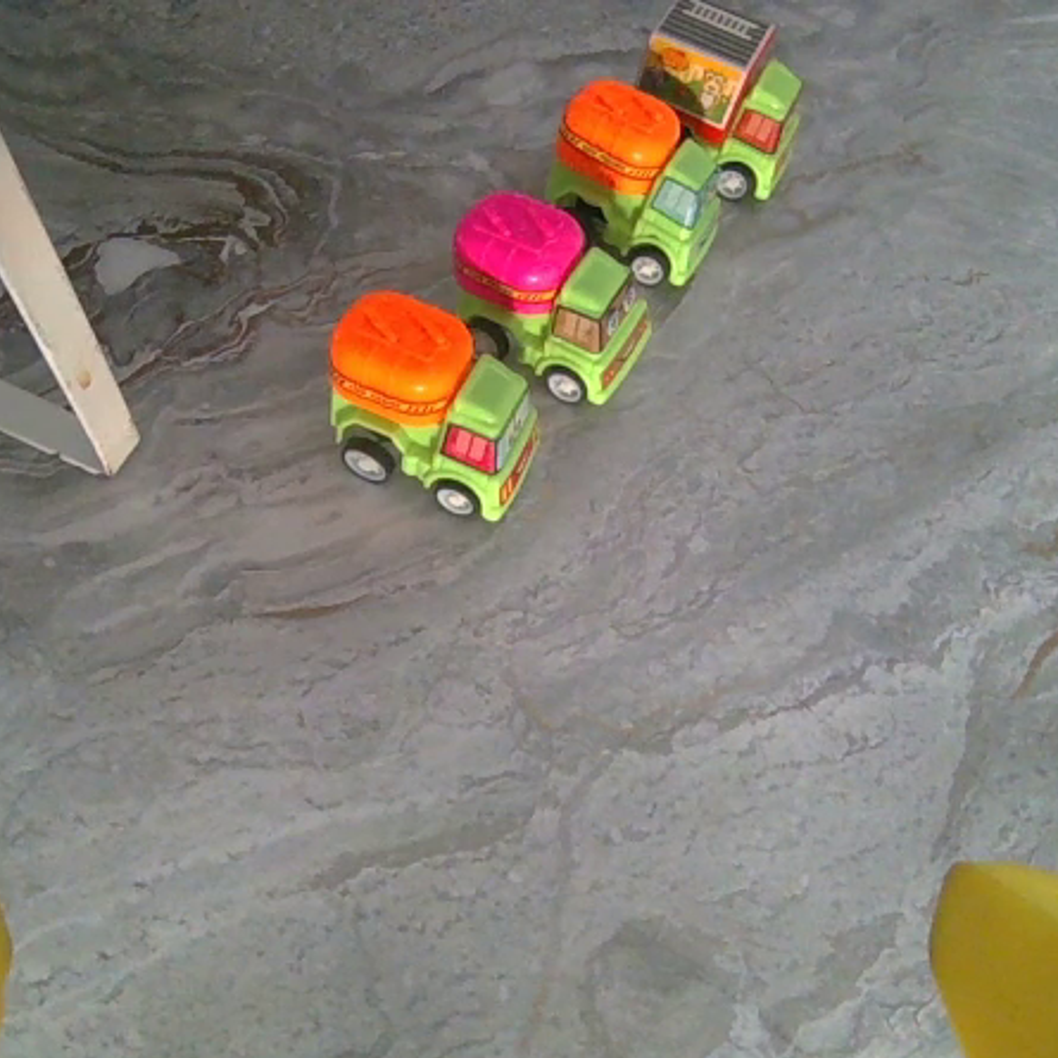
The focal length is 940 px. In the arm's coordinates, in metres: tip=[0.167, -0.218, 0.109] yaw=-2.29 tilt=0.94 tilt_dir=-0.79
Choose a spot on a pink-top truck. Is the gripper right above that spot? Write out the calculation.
Pink-top truck: pixel (550, 298)
Spot straight below the gripper: (413, 990)
Error right in the picture ≈ 0.028 m
Error up in the picture ≈ 0.148 m
Picture right, in the arm's axes = (cos(yaw), sin(yaw)) = (cos(-2.29), sin(-2.29)) = (-0.659, -0.752)
Picture up, in the arm's axes = (-sin(yaw), cos(yaw)) = (0.752, -0.659)
Move = error right × picture right + error up × picture up = 0.028 × (-0.659, -0.752) + 0.148 × (0.752, -0.659) = (0.093, -0.119) m
New position = tip + move = (0.167, -0.218) + (0.093, -0.119) = (0.260, -0.337) m
Distance to move = √(0.093² + (-0.119)²) = 0.151 m
Lined up (within 0.02 m)? 0.151 ≥ 0.02, so no
